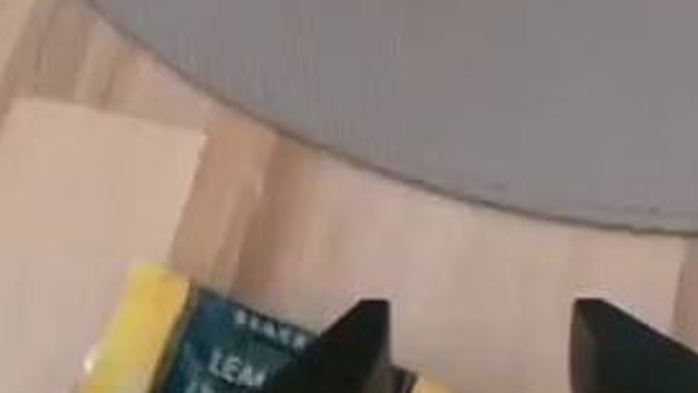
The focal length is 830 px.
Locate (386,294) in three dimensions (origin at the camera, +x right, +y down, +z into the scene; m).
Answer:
(0.007, 0.018, 0.154)

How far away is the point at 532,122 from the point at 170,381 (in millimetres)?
83

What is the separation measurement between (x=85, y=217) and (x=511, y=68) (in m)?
0.088

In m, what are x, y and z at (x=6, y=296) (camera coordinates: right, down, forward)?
(-0.064, 0.019, 0.162)

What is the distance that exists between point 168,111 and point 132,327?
0.043 m

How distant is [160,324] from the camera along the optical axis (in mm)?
154

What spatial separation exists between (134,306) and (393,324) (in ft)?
0.157

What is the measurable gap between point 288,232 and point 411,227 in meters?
0.023

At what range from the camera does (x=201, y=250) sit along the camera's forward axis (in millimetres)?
160

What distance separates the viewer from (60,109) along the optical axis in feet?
0.565

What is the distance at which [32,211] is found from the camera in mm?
166

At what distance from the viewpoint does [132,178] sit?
0.166 metres

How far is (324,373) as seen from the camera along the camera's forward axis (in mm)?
82

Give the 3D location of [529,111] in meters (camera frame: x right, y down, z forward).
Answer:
(0.035, -0.017, 0.160)

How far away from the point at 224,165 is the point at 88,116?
0.030m

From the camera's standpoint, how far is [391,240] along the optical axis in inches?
6.16

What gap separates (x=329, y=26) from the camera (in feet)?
0.559

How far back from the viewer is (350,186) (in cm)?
16.0
